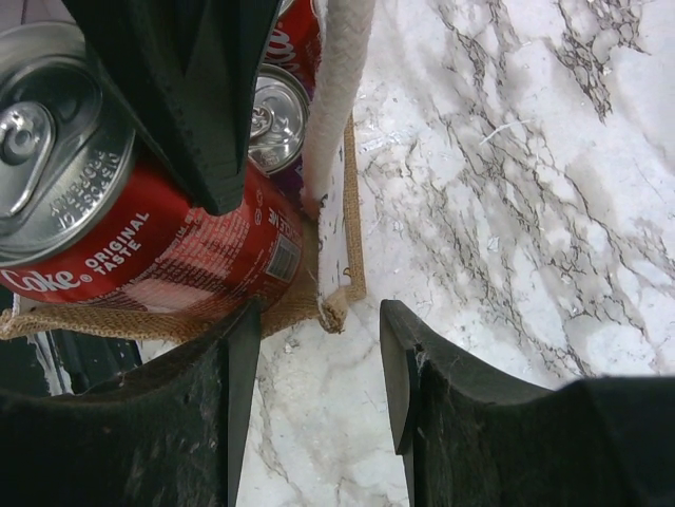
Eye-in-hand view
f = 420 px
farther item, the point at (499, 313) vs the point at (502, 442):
The point at (499, 313)
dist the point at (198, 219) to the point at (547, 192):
26.9 cm
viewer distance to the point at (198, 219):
9.8 cm
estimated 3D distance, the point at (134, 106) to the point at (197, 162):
1.5 cm
